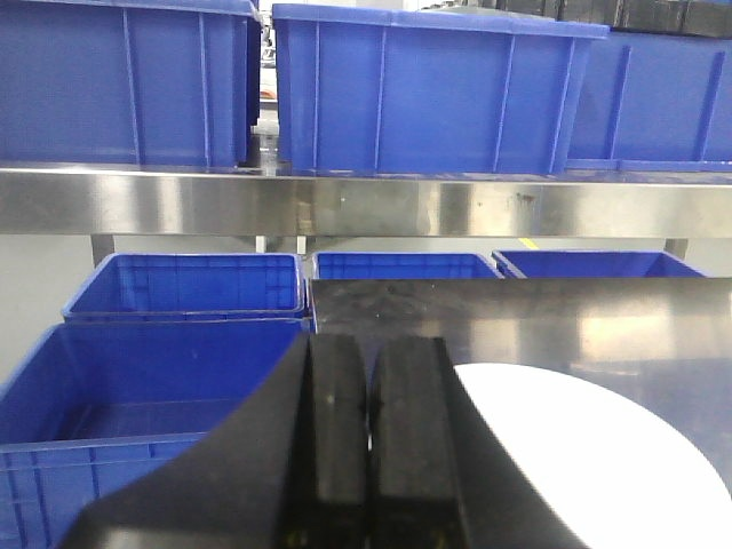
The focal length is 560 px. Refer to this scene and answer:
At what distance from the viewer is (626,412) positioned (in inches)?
13.66

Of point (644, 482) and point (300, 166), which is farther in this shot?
point (300, 166)

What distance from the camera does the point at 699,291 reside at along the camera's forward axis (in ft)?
1.950

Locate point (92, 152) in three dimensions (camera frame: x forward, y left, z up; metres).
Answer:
(0.553, 0.258, 0.090)

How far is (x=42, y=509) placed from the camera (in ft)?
2.383

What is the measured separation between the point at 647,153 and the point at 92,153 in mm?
681

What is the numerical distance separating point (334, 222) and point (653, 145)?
18.88 inches

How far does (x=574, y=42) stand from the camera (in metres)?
0.604

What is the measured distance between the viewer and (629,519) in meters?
0.279

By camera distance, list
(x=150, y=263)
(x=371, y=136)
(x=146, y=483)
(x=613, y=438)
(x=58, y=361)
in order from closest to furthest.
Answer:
(x=146, y=483), (x=613, y=438), (x=371, y=136), (x=58, y=361), (x=150, y=263)

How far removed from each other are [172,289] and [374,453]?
4.281 ft

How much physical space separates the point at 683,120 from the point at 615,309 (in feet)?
1.205

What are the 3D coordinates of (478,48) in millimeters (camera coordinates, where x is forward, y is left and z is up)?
(592, -125, 204)

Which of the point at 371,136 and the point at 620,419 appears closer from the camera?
the point at 620,419

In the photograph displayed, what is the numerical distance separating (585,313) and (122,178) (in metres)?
0.438

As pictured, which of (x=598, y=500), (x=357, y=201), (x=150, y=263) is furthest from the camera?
(x=150, y=263)

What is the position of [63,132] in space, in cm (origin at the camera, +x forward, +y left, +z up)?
(54.6, 28.1, 10.8)

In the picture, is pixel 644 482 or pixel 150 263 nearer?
pixel 644 482

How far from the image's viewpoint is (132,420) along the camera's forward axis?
40.06 inches

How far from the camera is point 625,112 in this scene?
29.17 inches

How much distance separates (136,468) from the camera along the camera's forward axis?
72.4 centimetres

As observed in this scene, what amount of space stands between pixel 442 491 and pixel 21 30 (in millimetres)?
584

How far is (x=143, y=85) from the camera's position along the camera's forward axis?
54.4cm
